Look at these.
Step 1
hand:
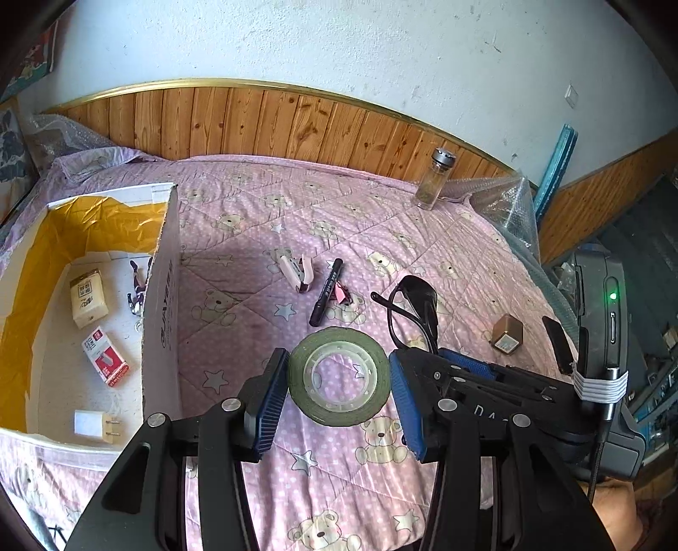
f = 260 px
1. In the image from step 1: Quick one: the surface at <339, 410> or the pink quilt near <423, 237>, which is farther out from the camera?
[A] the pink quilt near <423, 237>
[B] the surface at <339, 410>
[A] the pink quilt near <423, 237>
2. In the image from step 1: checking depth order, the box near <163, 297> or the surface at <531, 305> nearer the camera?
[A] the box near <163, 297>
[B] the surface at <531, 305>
[A] the box near <163, 297>
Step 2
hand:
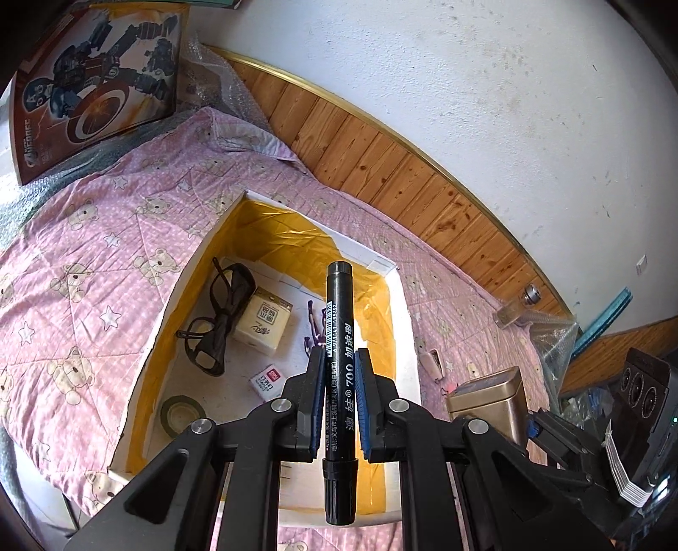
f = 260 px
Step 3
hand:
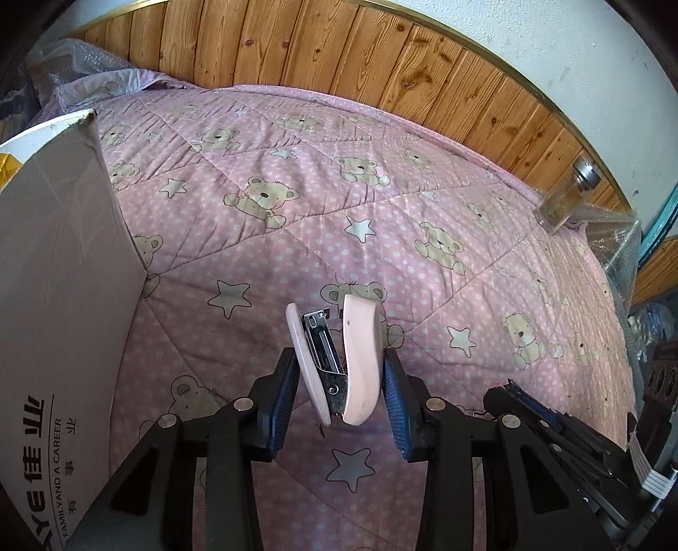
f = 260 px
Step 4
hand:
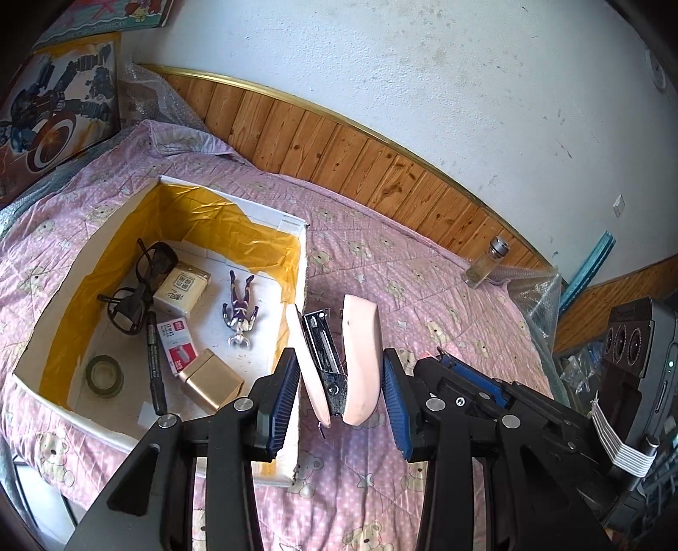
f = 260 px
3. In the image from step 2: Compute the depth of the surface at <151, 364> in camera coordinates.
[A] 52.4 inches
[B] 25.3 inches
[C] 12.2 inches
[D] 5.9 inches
[D] 5.9 inches
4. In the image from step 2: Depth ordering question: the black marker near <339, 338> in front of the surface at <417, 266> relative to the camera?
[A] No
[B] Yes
[B] Yes
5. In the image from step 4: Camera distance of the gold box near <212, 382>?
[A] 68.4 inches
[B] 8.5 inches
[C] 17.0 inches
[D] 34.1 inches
[B] 8.5 inches
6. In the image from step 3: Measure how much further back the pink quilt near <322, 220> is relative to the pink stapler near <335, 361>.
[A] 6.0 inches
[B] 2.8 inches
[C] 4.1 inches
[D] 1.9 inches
[C] 4.1 inches
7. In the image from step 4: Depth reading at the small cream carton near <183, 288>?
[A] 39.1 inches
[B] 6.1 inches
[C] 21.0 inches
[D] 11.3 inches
[D] 11.3 inches
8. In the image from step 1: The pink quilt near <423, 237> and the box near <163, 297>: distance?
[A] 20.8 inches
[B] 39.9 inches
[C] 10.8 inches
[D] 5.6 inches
[A] 20.8 inches
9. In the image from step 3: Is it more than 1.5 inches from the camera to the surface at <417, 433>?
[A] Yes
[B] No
[A] Yes
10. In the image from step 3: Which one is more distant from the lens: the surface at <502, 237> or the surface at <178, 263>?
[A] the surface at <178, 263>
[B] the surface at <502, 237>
[B] the surface at <502, 237>
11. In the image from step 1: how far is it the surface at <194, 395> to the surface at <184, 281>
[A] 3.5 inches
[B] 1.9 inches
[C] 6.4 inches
[C] 6.4 inches
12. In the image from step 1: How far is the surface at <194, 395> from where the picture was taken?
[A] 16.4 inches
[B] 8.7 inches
[B] 8.7 inches
